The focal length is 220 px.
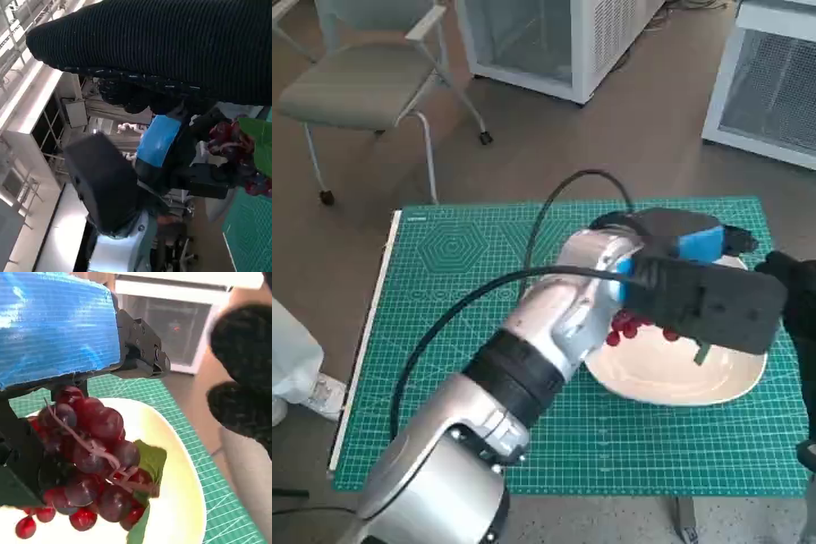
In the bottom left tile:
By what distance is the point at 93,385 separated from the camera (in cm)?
43.6

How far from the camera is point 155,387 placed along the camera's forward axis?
0.444 meters

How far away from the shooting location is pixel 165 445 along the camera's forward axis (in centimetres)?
30.7

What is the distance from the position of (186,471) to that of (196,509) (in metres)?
0.044

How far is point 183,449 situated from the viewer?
0.285 metres

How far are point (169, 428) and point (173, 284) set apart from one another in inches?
40.38

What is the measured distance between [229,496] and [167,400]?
189mm

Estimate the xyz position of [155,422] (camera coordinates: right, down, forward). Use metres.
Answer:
(0.028, 0.020, 0.322)

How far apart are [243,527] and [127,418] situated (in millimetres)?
205

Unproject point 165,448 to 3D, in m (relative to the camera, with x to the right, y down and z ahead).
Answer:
(0.040, 0.055, 0.307)

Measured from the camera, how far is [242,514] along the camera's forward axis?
0.290 meters

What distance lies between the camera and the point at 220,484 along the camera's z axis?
1.044ft

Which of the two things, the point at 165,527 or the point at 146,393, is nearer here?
the point at 165,527

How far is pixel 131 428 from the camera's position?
13.66 inches

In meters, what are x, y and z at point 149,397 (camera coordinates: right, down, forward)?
(0.025, -0.021, 0.426)

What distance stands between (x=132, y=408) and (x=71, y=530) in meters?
0.179

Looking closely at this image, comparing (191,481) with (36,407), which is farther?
(36,407)

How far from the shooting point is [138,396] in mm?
423

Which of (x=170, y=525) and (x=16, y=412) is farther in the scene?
(x=16, y=412)

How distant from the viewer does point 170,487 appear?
283mm

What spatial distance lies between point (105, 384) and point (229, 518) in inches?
11.95
